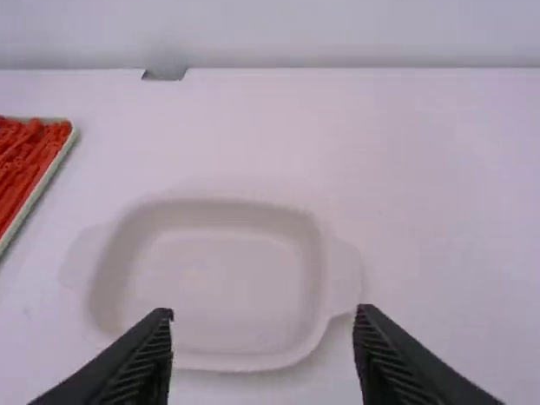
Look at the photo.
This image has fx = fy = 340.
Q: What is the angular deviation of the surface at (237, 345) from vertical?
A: ~81°
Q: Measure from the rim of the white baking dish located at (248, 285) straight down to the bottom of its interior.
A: ~3.7 cm
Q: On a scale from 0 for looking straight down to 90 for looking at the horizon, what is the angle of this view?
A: ~37°
